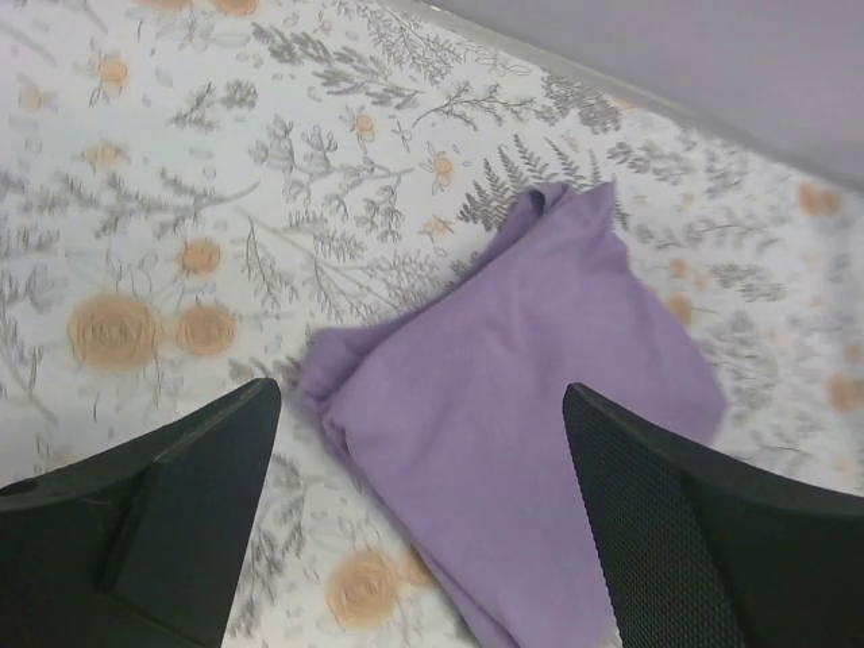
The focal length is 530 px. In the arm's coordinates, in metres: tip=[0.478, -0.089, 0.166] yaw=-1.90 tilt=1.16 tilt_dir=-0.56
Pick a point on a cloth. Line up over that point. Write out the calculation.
Cloth: at (436, 401)
Going straight down, the gripper lands at: (282, 418)
Gap right in the image ≈ 0.082 m
Gap up in the image ≈ 0.011 m
Image right, in the arm's axes = (cos(yaw), sin(yaw)) = (cos(-1.90), sin(-1.90)) = (-0.323, -0.946)
Image up, in the arm's axes = (-sin(yaw), cos(yaw)) = (0.946, -0.323)
Move = gap right × image right + gap up × image up = 0.082 × (-0.323, -0.946) + 0.011 × (0.946, -0.323) = (-0.016, -0.081) m
New position = tip + move = (0.478, -0.089) + (-0.016, -0.081) = (0.462, -0.170) m
Length of the move = √((-0.016)² + (-0.081)²) = 0.083 m
Already lined up (within 0.02 m)? 0.083 ≥ 0.02, so no
